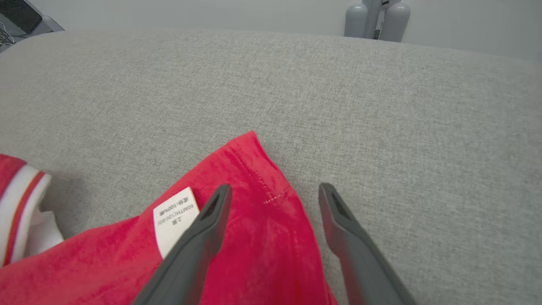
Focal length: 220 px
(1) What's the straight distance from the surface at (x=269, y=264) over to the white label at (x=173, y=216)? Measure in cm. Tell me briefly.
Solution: Estimated: 6.0 cm.
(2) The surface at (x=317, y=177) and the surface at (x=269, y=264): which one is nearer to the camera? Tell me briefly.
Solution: Looks like the surface at (x=269, y=264).
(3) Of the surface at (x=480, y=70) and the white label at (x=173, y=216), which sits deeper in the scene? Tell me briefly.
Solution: Looks like the surface at (x=480, y=70).
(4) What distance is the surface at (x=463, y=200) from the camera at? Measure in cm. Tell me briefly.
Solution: Roughly 11.0 cm.
